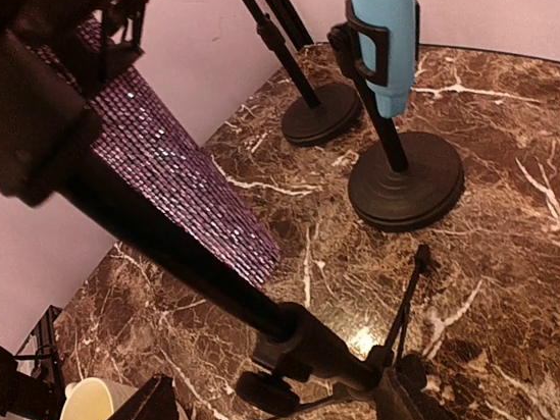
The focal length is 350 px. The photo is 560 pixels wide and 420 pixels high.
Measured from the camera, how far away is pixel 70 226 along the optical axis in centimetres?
53.0

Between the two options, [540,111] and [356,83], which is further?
[540,111]

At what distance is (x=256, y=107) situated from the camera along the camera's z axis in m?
0.563

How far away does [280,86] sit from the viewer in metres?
0.571

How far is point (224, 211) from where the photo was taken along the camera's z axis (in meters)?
0.142

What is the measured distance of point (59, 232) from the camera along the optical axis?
0.521 metres

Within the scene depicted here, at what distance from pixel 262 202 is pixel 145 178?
28.7 cm

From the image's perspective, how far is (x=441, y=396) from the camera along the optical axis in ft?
0.632

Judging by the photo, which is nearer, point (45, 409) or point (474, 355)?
point (474, 355)

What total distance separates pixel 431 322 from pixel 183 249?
0.216 meters

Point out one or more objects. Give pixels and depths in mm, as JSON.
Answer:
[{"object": "microphone", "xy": [164, 154], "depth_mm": 125}]

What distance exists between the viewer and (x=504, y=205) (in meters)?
0.248

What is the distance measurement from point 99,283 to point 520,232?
0.550 m

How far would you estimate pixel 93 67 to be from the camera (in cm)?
9.8

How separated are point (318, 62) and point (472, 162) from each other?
0.355 meters

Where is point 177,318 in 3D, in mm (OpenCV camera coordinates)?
(-112, 119, 361)

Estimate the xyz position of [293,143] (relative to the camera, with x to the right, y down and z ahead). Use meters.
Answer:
(0.017, -0.084, 0.437)

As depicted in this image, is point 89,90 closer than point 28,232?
Yes
